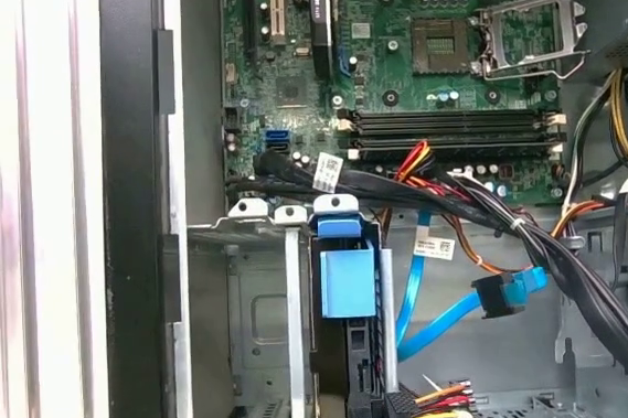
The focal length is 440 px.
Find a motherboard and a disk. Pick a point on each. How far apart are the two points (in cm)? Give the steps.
Motherboard: at (442, 74), depth: about 31.9 cm
Disk: at (348, 276), depth: about 17.2 cm
Offset across the image: about 15.3 cm
Depth offset = 31.9 - 17.2 = 14.7 cm
Total distance = sqrt(offset across the image^2 + depth offset^2) = sqrt(15.3^2 + 14.7^2) = 21.2 cm
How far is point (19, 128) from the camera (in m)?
0.326
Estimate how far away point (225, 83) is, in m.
0.313
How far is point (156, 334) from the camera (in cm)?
15.3
